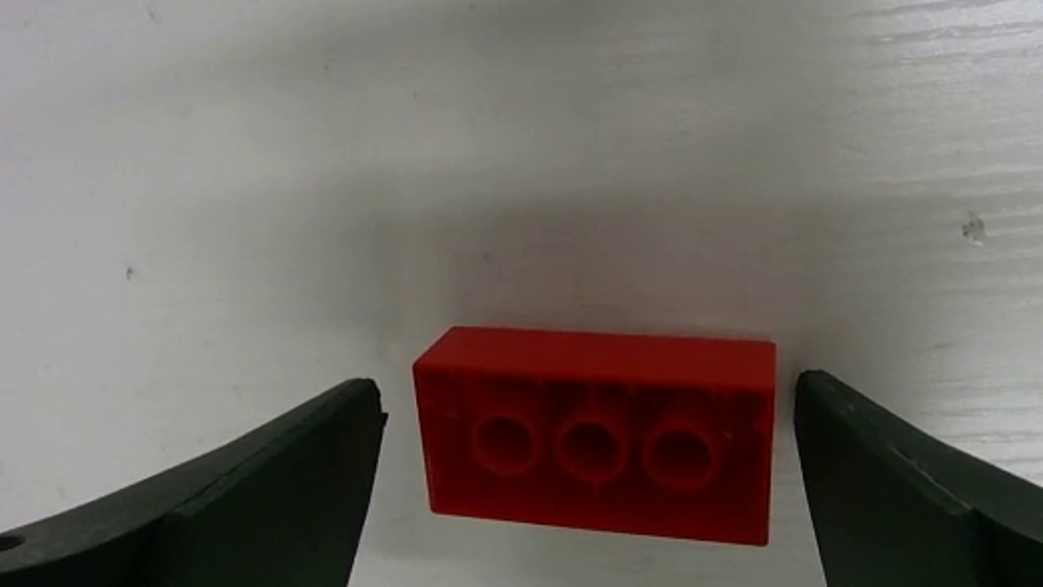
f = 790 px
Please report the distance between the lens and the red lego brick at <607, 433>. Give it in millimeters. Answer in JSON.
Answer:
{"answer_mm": 142}
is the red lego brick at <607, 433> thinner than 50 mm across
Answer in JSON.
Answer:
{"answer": true}
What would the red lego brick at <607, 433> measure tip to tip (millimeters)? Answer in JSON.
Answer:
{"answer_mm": 63}
